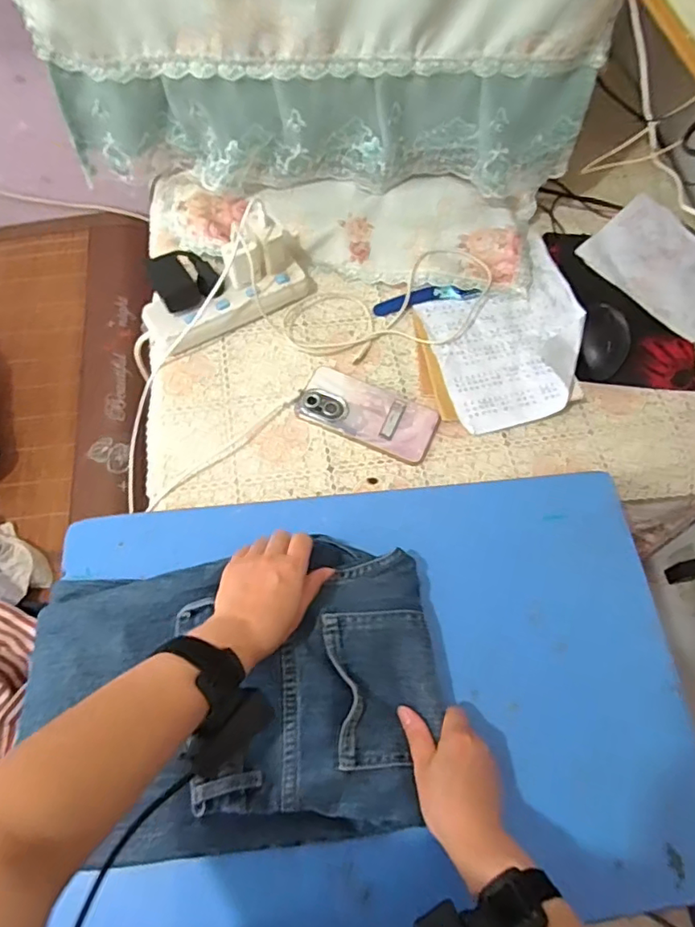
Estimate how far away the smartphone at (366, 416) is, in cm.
65.9
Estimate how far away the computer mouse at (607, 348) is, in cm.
70.6
